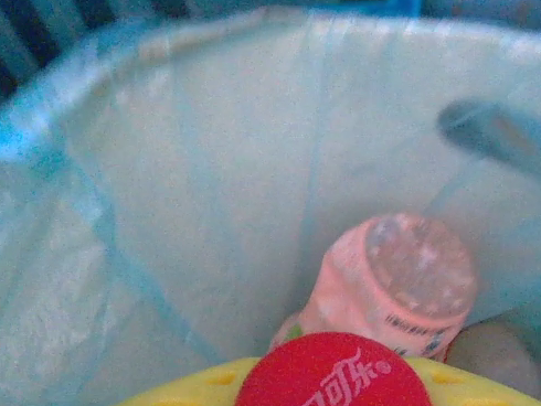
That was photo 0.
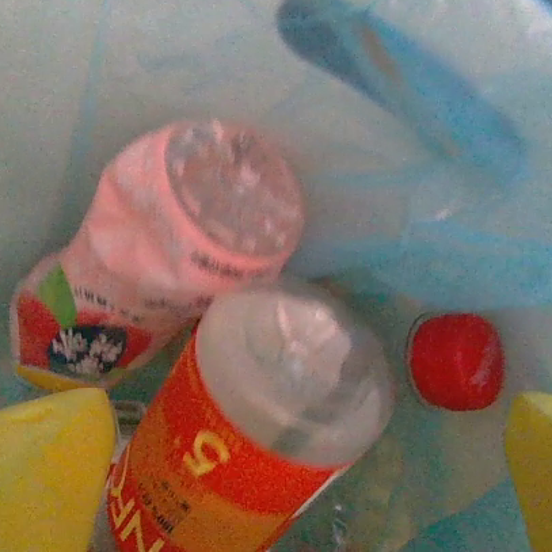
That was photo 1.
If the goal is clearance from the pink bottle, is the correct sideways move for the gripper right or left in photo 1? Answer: right
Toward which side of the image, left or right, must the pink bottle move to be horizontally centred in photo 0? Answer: left
